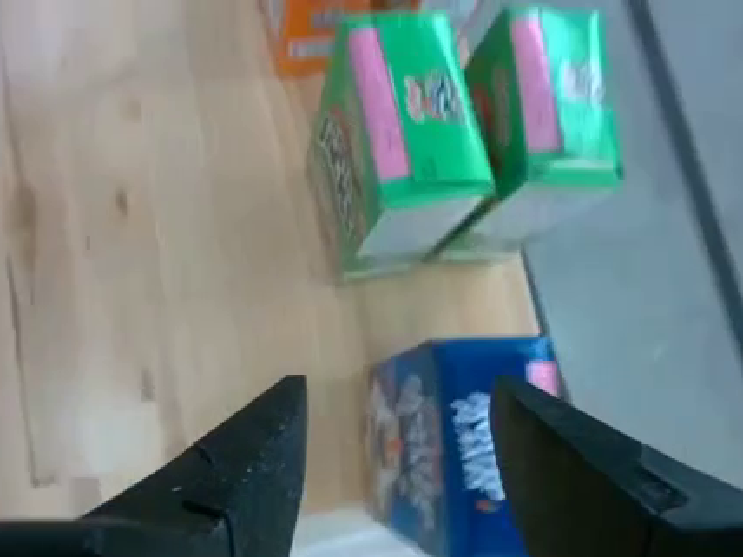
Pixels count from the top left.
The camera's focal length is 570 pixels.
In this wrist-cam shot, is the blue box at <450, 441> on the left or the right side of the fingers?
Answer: Right
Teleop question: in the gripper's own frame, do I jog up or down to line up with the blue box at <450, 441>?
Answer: Down
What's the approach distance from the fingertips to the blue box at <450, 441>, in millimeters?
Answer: 55 mm
